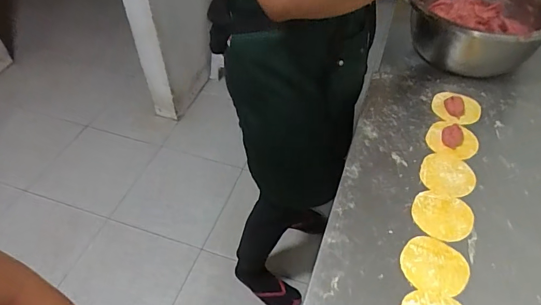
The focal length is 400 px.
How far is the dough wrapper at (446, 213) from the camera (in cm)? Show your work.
Edge pixels: (411, 216), (474, 216)
Actual span ≈ 9.0 cm
Span in pixels = 474 - 411 = 63 px
Depth = focal length * actual span / span in pixels = 400 * 9.0 / 63 = 57.1 cm
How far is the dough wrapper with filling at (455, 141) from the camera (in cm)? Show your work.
Edge pixels: (426, 133), (479, 147)
Actual span ≈ 9.2 cm
Span in pixels = sqrt((479 - 426)^2 + (147 - 133)^2) = 55 px
Depth = focal length * actual span / span in pixels = 400 * 9.2 / 55 = 66.9 cm
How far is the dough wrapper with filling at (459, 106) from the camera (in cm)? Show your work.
Edge pixels: (431, 102), (481, 114)
Actual span ≈ 9.3 cm
Span in pixels = sqrt((481 - 431)^2 + (114 - 102)^2) = 51 px
Depth = focal length * actual span / span in pixels = 400 * 9.3 / 51 = 72.9 cm
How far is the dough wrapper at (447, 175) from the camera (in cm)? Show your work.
Edge pixels: (420, 166), (476, 183)
Actual span ≈ 9.2 cm
Span in pixels = sqrt((476 - 420)^2 + (183 - 166)^2) = 59 px
Depth = focal length * actual span / span in pixels = 400 * 9.2 / 59 = 62.4 cm
